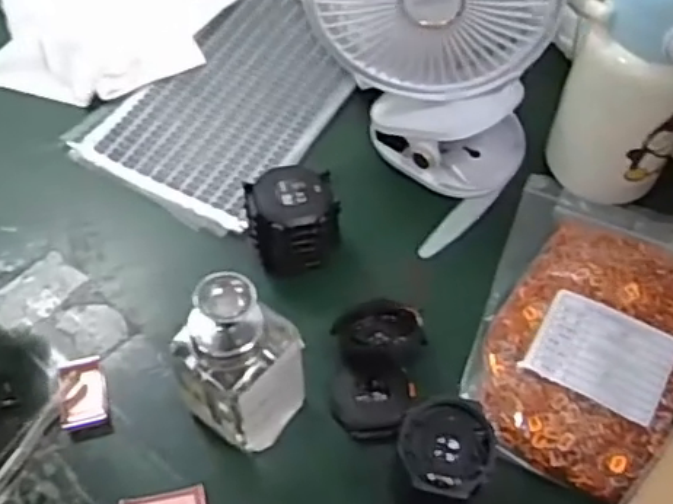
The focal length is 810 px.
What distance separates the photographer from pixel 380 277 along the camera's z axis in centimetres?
53.0

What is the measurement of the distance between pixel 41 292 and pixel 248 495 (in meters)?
0.189

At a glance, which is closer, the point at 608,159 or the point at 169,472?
the point at 169,472

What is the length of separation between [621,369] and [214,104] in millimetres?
341

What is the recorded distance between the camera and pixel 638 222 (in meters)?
0.542

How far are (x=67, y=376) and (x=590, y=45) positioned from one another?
1.208 feet

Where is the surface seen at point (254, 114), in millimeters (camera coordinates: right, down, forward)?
(-58, -99, 598)

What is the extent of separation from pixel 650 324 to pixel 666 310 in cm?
1.4

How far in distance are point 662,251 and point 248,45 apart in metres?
0.339

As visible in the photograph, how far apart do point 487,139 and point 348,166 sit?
10.4 cm

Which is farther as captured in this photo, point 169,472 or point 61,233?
point 61,233

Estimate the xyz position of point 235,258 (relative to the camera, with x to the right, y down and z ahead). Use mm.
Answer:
(-64, 5, 532)

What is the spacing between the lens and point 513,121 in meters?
0.584

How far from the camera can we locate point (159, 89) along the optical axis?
0.607 m

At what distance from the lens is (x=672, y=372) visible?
46.2cm

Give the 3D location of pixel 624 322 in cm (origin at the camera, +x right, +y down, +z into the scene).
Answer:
(17.3, 4.2, 47.1)

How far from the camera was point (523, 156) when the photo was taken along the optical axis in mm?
572

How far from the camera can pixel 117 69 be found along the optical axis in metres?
0.610

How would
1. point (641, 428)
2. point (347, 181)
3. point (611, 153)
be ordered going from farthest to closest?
point (347, 181) → point (611, 153) → point (641, 428)

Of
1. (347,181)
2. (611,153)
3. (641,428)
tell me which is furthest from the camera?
(347,181)

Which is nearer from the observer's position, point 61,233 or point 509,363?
point 509,363

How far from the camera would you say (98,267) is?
0.537 meters

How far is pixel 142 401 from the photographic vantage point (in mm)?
480
